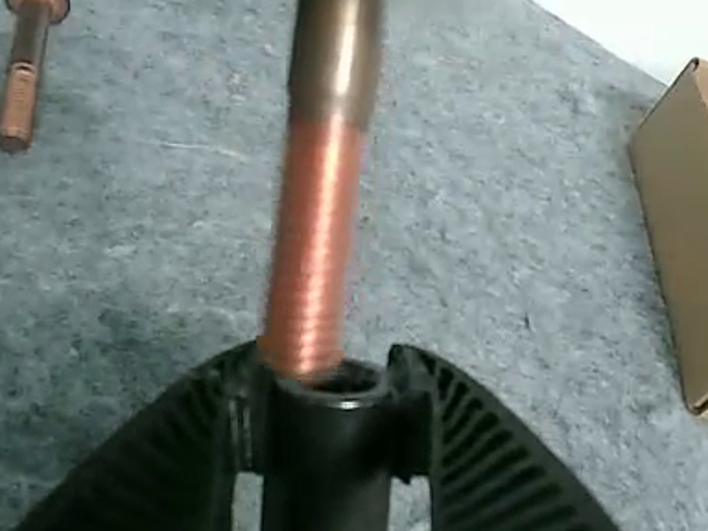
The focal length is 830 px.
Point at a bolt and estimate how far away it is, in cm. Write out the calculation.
Pixel: (325, 205)
Edge pixels: (285, 156), (360, 165)
Span in pixels = sqrt((360 - 285)^2 + (165 - 156)^2) = 76 px
Physical span: about 1.0 cm
Distance from the camera = focal length * physical span / span in pixels = 830 * 1.0 / 76 = 10.9 cm
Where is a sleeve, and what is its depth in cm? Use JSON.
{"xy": [325, 500], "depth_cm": 11.1}
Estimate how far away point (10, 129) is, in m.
0.24
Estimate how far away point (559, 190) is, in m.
0.35
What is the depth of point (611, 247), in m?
0.33
